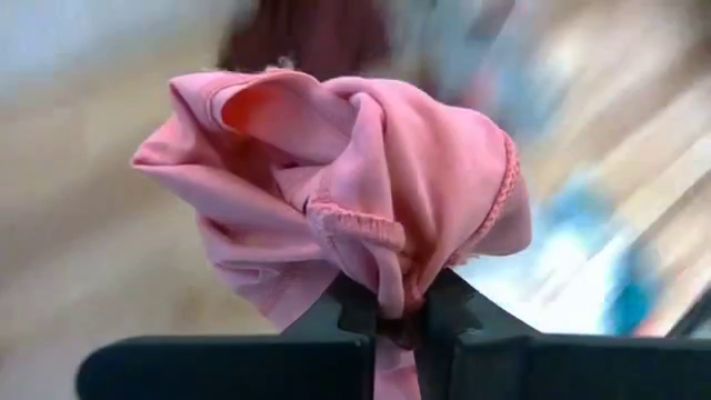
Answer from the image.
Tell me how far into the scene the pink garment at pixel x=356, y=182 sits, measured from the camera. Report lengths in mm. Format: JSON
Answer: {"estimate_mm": 79}
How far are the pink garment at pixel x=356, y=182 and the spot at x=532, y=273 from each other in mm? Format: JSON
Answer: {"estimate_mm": 271}
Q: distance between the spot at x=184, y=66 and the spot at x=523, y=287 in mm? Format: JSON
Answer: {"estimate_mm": 313}
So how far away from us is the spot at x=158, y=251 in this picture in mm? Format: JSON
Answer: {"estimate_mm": 242}
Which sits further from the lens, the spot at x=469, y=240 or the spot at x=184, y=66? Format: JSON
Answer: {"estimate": "spot at x=184, y=66"}
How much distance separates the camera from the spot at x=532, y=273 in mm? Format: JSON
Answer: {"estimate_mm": 298}
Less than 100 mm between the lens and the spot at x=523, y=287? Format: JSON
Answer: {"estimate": false}
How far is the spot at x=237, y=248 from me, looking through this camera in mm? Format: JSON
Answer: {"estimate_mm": 102}
